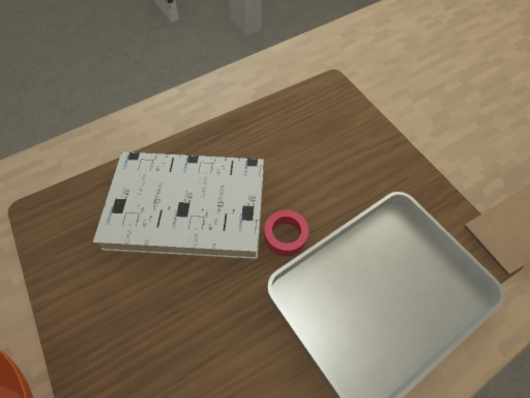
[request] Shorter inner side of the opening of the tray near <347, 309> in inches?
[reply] 5.7
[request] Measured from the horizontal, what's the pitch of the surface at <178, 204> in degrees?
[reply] 0
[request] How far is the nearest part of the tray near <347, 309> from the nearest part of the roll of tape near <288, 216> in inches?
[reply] 0.3
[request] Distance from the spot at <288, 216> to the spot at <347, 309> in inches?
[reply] 4.5
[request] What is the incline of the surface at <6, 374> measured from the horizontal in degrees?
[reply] 61
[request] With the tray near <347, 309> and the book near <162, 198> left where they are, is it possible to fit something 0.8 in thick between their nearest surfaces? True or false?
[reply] True.
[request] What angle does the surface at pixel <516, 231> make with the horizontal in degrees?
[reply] 22
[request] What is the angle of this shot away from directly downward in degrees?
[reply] 29
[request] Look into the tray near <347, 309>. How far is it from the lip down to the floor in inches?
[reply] 0.8
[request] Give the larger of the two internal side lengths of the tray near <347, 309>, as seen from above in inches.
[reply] 7.5
